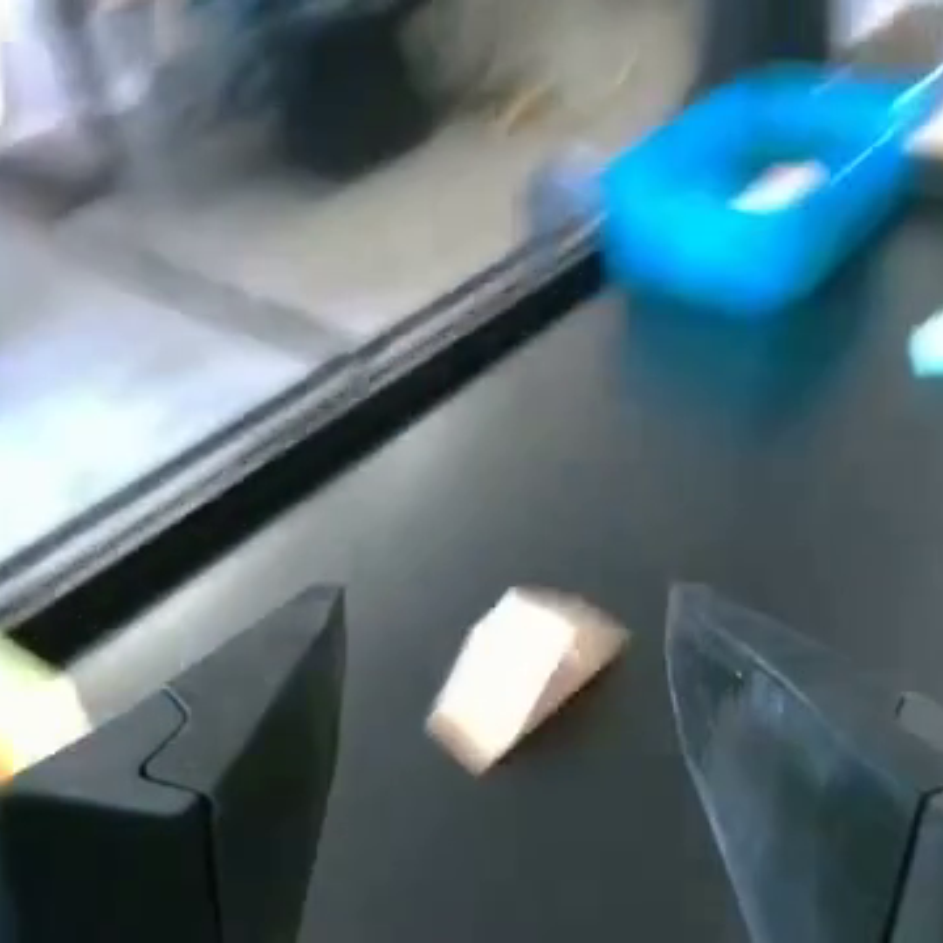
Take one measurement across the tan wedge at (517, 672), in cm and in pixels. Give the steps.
Actual size ≈ 4.0 cm
Endpoints: (471, 626), (556, 711)
Apparent size = √((556 - 471)² + (711 - 626)²) = 120 px
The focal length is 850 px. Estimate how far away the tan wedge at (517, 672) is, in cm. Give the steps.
Depth = focal length × actual size / apparent size = 850 × 4.0 / 120 = 28.3 cm
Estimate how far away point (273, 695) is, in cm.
7.2
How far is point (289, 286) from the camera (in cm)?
275.8
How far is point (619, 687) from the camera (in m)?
0.288
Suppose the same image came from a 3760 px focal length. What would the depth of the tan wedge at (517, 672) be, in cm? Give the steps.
Depth = focal length × actual size / apparent size = 3760 × 4.0 / 120 = 125.3 cm
